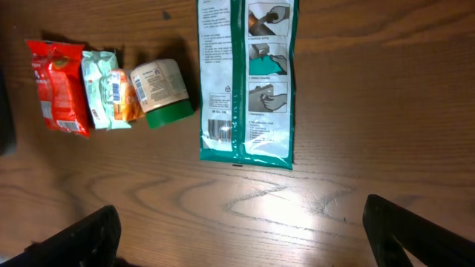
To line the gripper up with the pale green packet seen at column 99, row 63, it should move 217 mm left and 13 mm up.
